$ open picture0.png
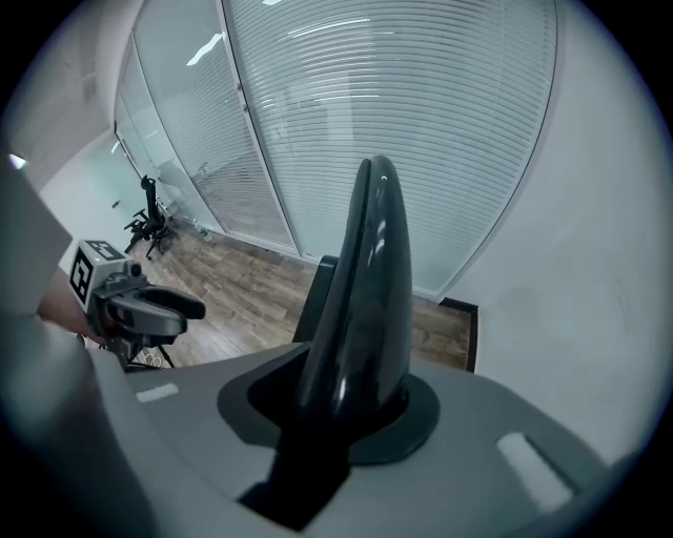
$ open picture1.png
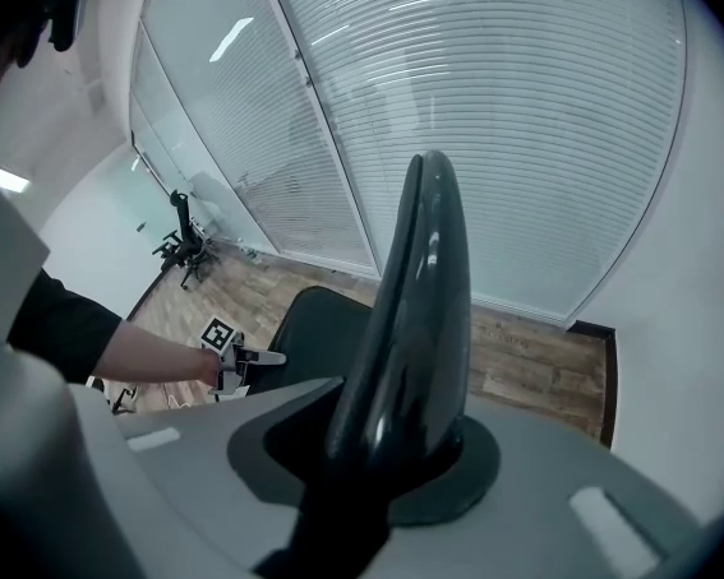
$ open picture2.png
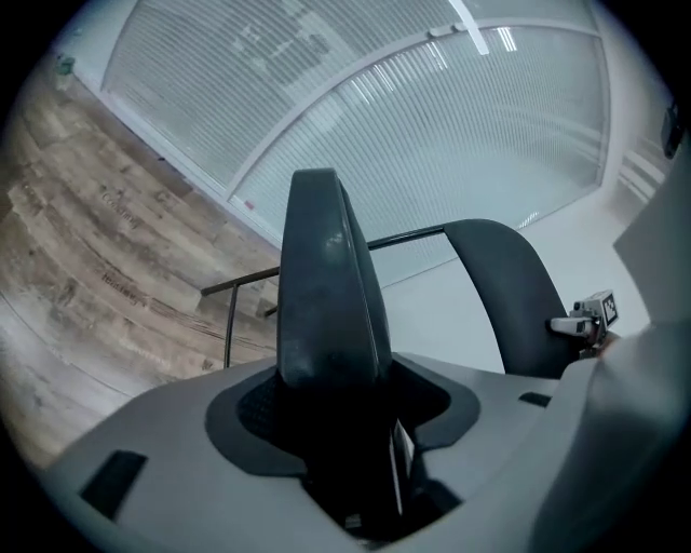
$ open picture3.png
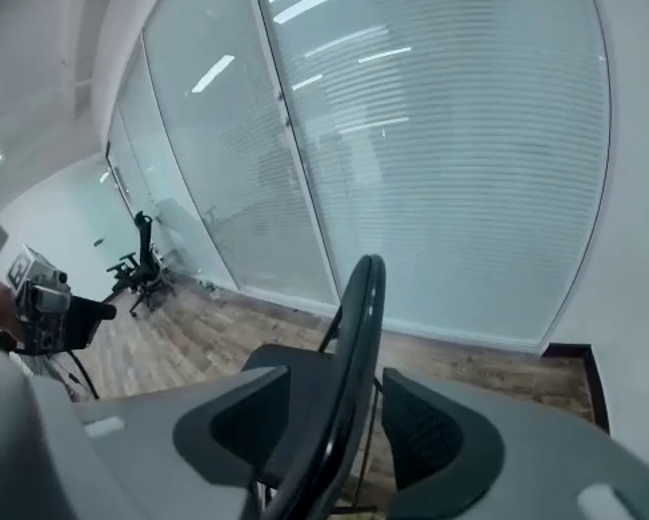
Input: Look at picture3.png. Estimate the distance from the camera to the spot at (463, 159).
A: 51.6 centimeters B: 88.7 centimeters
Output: A
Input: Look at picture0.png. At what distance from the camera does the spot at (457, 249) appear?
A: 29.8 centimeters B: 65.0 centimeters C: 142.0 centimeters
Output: B
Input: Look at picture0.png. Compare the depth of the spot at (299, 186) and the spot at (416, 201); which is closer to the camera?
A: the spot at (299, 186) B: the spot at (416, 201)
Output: B
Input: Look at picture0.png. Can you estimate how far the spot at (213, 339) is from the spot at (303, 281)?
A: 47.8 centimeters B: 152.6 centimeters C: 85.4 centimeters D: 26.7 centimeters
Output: C
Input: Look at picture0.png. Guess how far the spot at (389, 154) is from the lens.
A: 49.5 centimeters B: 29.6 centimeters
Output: A
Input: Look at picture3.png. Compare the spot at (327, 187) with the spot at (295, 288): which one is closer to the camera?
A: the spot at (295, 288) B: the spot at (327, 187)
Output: B
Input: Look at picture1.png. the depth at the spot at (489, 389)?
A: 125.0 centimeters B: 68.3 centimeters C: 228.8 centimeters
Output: B
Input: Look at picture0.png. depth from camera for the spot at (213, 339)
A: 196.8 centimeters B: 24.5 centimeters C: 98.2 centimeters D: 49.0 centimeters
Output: C
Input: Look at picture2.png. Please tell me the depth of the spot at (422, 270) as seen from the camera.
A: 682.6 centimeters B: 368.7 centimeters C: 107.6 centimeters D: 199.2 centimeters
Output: C
